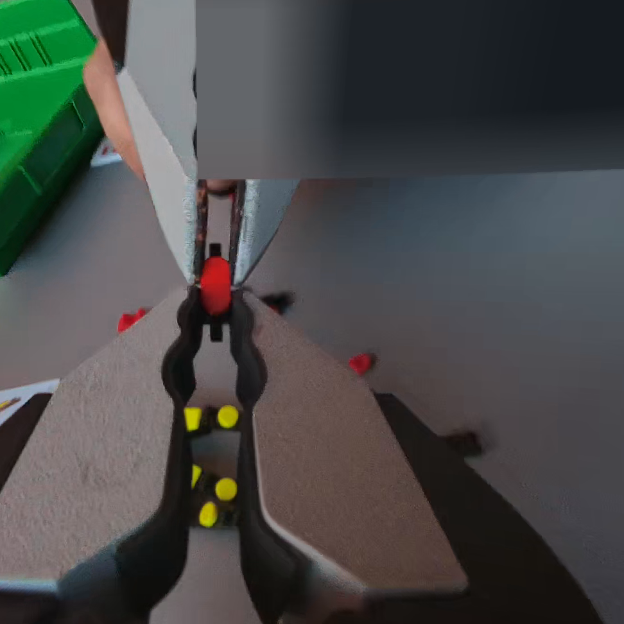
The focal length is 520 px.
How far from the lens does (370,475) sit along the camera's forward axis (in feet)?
0.265

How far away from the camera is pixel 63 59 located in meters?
0.405

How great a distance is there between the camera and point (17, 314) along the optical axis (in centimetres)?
29.8

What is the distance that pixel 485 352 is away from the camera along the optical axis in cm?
22.5

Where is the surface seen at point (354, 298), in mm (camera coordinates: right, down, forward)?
(18, -5, 257)

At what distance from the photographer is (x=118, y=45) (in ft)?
0.474

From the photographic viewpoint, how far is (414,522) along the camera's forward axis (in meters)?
0.074

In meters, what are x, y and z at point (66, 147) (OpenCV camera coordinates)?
(-0.181, -0.120, 0.360)

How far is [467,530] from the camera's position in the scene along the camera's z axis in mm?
74

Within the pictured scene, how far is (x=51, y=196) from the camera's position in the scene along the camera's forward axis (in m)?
0.364

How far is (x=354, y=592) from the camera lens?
2.50 inches

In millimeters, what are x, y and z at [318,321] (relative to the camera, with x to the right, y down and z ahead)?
(1, 6, 252)
